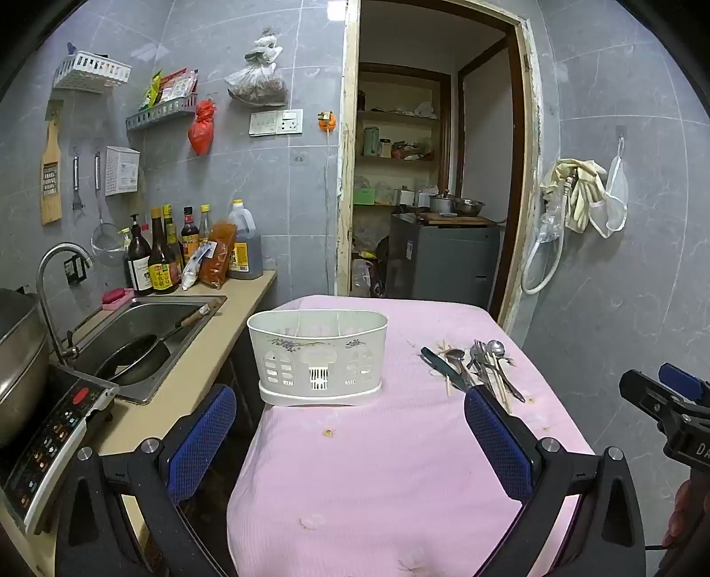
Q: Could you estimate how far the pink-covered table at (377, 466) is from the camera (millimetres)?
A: 287 mm.
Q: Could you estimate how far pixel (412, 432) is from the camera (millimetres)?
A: 336 mm.
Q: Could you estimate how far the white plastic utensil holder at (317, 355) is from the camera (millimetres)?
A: 340 mm.
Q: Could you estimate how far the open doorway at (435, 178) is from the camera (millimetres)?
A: 1959 mm.
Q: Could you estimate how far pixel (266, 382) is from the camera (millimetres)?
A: 372 mm.
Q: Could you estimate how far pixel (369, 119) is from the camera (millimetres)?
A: 1794 mm.
